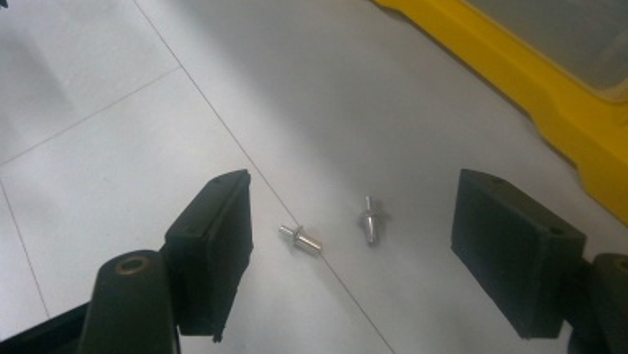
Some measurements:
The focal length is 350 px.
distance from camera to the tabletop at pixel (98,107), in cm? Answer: The depth is 16.6 cm.
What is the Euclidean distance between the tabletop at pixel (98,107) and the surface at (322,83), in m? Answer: Close to 0.106 m.
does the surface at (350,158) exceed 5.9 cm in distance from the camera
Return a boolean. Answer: true
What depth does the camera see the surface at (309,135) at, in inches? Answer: The depth is 6.0 in.
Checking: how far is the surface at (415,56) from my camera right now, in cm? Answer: 16.5 cm or so.
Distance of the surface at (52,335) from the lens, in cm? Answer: 6.1 cm from the camera.
